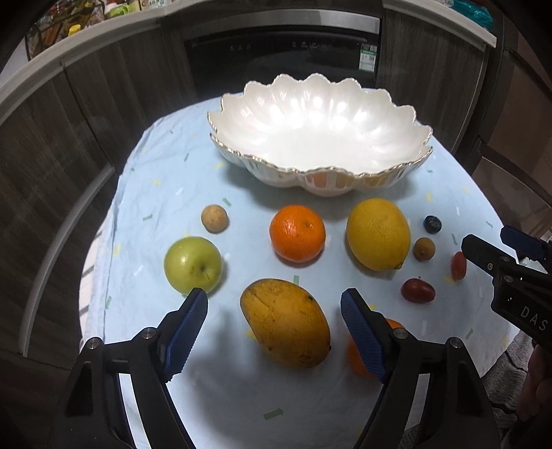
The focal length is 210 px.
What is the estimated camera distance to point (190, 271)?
0.142 metres

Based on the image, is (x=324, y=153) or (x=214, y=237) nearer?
(x=214, y=237)

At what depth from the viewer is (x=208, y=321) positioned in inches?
6.15

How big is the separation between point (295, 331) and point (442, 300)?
0.481 feet

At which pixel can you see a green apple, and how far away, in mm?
(192, 264), 144 mm

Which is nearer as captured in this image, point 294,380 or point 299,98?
point 294,380

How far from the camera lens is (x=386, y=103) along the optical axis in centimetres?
25.1

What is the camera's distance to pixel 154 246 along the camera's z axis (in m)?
0.199

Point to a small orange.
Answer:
[356,356]

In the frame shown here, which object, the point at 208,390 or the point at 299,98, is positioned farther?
the point at 299,98

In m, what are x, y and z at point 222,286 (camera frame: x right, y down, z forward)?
(-0.043, 0.044, 0.173)

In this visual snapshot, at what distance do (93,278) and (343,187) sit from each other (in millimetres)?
284

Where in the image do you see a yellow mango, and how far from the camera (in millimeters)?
(286, 321), 123 millimeters

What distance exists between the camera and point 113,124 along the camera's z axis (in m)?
0.383

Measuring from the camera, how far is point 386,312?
0.149 meters

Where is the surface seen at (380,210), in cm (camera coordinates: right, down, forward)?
(8.1, -1.8, 14.6)

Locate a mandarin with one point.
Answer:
(297,233)

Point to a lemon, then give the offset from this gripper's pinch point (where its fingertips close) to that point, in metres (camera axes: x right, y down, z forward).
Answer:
(378, 233), offset (0.076, -0.036, 0.010)

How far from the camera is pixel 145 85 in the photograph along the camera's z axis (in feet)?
1.395

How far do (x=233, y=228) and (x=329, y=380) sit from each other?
16.2cm

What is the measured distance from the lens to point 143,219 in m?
0.221

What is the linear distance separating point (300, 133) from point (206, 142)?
14.5 centimetres

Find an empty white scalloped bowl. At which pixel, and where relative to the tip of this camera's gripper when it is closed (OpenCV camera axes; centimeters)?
[311, 145], offset (5.2, -15.7, 13.8)
